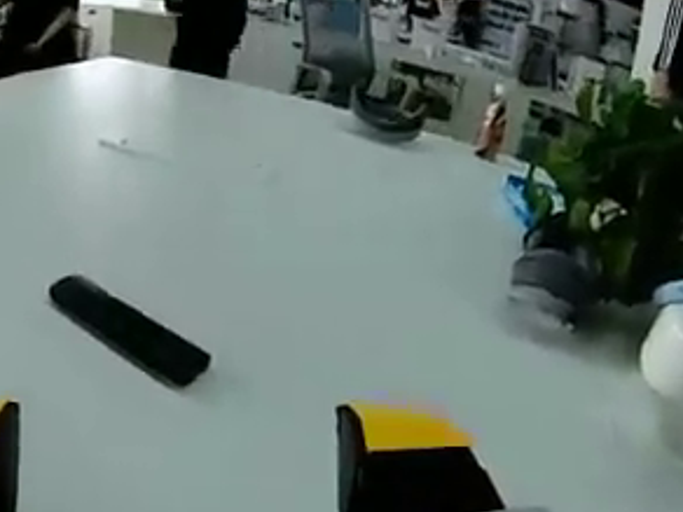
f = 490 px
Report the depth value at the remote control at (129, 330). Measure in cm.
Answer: Estimated at 36.2 centimeters.
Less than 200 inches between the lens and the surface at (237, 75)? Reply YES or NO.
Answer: YES.
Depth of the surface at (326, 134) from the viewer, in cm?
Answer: 97.4 centimeters, roughly.
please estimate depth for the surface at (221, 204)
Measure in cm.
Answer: It's 60.8 centimeters away.
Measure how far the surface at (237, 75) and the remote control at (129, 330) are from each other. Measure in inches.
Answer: Straight line: 109.4 inches.
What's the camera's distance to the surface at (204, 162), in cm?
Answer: 71.4 centimeters.
